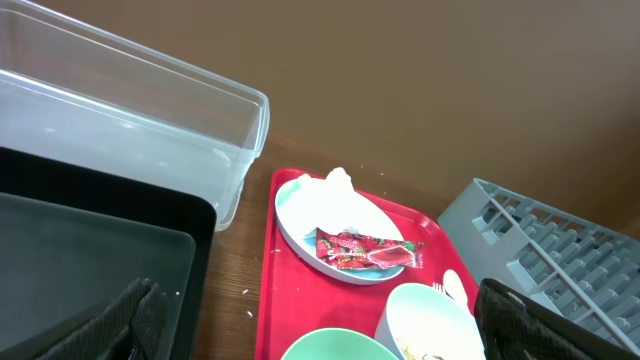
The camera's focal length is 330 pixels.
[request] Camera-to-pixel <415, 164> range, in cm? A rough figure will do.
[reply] 70
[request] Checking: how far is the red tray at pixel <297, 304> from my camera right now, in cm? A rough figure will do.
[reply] 31
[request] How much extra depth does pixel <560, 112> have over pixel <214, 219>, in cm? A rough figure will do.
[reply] 36
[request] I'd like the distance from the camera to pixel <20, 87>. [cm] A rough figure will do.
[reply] 25
